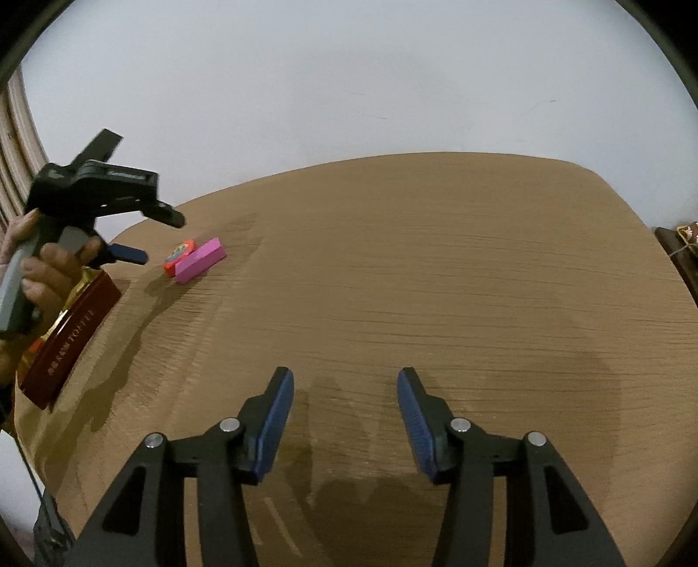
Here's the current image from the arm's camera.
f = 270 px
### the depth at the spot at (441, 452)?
Approximately 6.7 centimetres

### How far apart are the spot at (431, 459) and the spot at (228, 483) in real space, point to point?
Approximately 5.7 centimetres

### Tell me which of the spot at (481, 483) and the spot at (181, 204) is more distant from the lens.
The spot at (181, 204)

